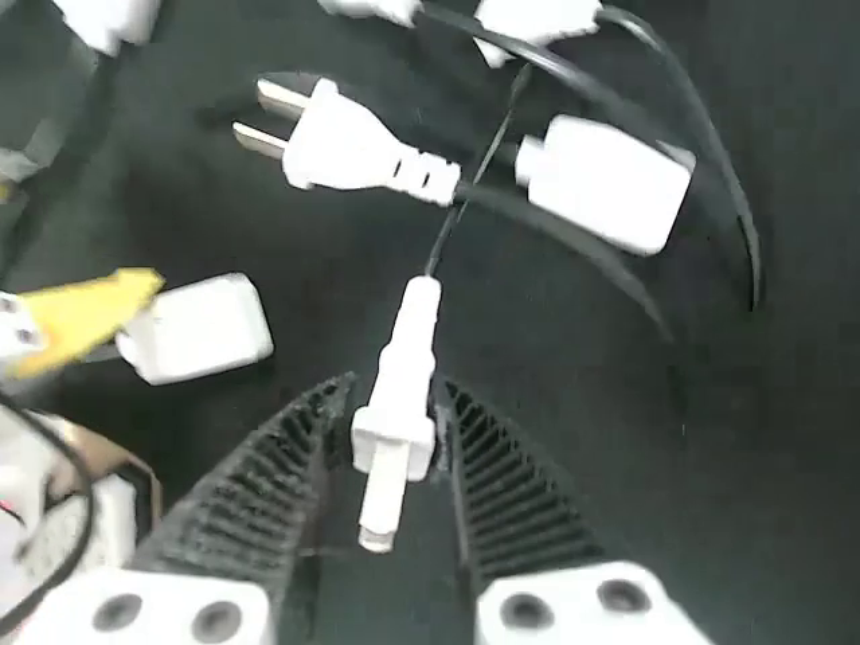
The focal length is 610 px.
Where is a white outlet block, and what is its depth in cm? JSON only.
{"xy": [608, 182], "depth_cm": 20.3}
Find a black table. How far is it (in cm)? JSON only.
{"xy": [753, 445], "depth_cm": 22.9}
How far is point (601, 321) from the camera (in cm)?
23.0
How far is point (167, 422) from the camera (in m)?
0.25
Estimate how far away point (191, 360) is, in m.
0.23
